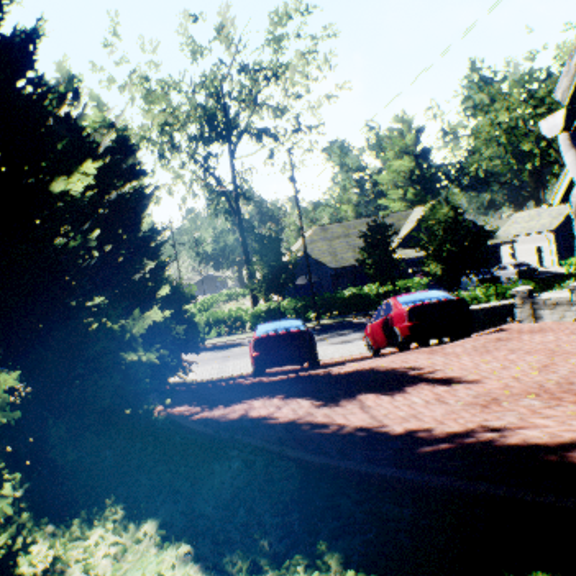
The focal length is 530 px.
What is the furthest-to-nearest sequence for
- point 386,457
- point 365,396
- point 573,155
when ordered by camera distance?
1. point 365,396
2. point 386,457
3. point 573,155

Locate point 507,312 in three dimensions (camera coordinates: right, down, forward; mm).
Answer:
(7685, 878, 20098)

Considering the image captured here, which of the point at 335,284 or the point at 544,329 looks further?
the point at 335,284

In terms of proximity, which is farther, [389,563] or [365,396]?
[365,396]

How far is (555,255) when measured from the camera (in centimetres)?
5111

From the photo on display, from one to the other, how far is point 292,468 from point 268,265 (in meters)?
28.5

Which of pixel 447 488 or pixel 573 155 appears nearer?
pixel 573 155

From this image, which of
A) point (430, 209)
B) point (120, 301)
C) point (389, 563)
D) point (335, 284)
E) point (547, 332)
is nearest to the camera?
point (389, 563)

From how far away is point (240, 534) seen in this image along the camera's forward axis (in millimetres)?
5620

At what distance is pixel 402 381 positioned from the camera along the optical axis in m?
10.4

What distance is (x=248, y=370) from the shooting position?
23.4 metres

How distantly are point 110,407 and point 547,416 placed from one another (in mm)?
7307

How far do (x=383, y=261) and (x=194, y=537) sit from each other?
3063 cm

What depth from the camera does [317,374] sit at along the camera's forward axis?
12.9 meters

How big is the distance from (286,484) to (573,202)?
58.8 feet

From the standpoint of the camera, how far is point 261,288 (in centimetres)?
3553

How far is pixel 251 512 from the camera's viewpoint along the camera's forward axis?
5.92m

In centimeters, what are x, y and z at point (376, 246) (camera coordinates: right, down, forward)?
(563, -276, 3630)

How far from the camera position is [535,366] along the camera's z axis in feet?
32.3

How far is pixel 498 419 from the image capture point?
7529mm

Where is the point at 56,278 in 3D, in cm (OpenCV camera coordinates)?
(-452, -20, 967)

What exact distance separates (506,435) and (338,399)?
11.0 feet

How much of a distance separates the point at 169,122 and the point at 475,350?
2939 centimetres
